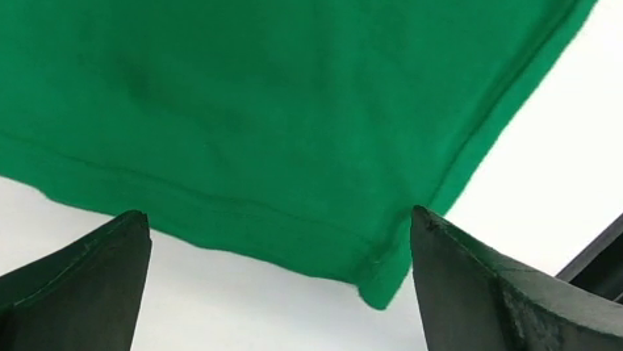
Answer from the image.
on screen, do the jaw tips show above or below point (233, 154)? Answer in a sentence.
In the picture, the jaw tips are below point (233, 154).

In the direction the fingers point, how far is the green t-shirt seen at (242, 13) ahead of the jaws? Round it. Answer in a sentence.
Along where the gripper points, the separation between its tips and the green t-shirt seen at (242, 13) is 0.06 m.

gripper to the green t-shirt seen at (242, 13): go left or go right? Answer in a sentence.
For alignment with the green t-shirt seen at (242, 13), the direction of travel is left.

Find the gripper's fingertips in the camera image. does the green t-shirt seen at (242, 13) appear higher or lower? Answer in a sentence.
In the camera image, the green t-shirt seen at (242, 13) appears higher than the gripper's fingertips.

